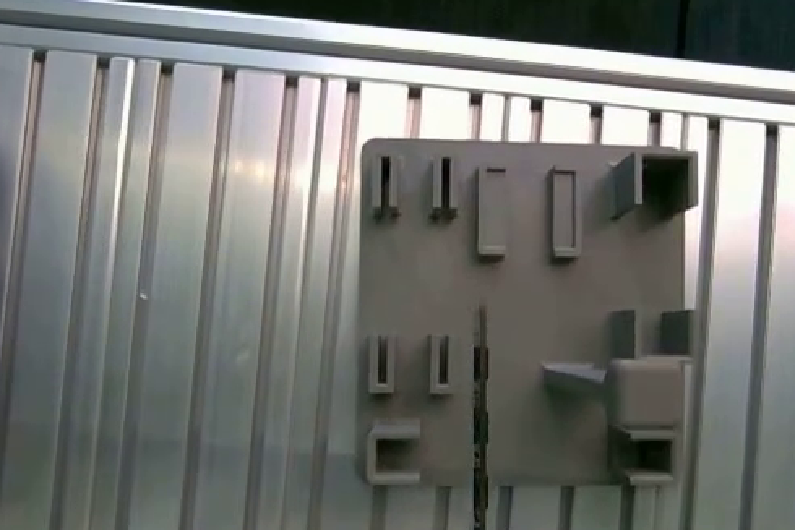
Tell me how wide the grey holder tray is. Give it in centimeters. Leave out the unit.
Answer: 19.9
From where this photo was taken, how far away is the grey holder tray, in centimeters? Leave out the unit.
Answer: 39.9
